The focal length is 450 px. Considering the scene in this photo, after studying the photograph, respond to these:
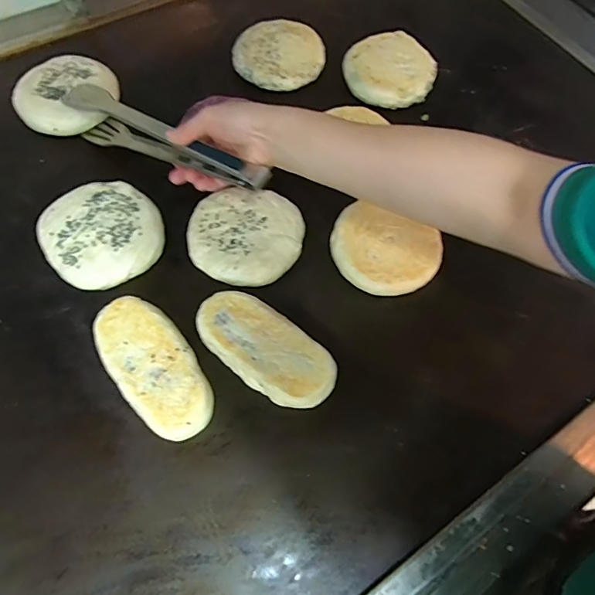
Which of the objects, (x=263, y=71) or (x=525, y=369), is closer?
(x=525, y=369)

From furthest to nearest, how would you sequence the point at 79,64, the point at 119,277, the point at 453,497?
1. the point at 79,64
2. the point at 119,277
3. the point at 453,497

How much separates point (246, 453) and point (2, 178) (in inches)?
16.62

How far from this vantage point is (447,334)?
1.544ft

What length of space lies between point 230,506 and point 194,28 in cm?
66.8

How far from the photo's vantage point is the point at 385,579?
1.224 ft

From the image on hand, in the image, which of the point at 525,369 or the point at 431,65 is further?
the point at 431,65

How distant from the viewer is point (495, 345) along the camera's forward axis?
473 mm

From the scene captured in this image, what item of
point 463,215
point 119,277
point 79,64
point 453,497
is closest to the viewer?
point 463,215

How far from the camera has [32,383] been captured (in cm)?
42.2

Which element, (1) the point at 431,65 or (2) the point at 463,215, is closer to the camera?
(2) the point at 463,215

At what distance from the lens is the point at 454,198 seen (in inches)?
13.55

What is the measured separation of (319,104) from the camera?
603 mm

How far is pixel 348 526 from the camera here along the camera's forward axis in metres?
0.39

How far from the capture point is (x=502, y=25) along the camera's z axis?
2.241 feet

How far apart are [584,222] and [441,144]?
12.1 centimetres

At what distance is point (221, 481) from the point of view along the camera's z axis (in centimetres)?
39.5

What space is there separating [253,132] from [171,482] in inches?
12.84

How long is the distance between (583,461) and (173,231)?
0.47 metres

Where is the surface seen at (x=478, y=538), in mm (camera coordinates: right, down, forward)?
(156, 208, 385)

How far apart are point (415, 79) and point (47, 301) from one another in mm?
521

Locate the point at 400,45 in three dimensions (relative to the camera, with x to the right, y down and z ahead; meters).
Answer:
(0.142, -0.347, 0.614)

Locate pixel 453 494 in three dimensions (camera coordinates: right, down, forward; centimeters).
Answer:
(14.1, 17.8, 40.5)
